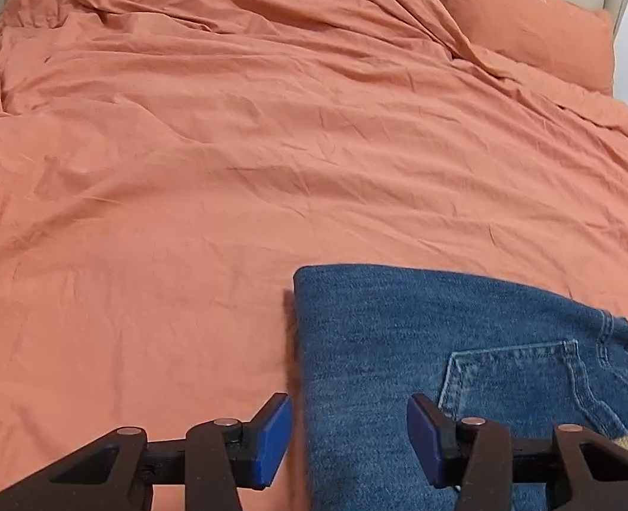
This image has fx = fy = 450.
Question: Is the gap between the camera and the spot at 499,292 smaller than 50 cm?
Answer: Yes.

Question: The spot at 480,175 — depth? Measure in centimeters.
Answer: 48.7 cm.

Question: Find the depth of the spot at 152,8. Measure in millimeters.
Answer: 704 mm.

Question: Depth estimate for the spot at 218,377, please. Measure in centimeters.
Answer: 24.7 cm.

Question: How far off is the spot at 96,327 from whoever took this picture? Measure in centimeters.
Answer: 25.2 cm.

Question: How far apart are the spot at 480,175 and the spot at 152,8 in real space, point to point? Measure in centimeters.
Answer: 66.2 cm.

